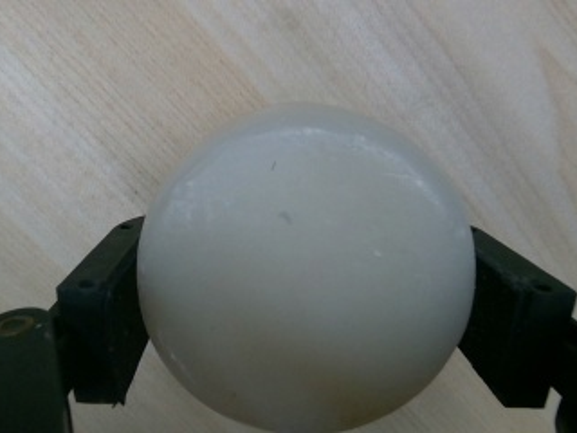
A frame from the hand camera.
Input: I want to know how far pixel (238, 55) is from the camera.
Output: 11.1 centimetres
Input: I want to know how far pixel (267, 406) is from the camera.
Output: 7.5 centimetres
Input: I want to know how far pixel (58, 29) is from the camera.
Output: 10.6 centimetres
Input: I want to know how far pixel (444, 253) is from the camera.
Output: 7.2 centimetres
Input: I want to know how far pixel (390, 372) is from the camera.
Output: 7.4 centimetres
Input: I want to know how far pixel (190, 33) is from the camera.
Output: 10.9 centimetres
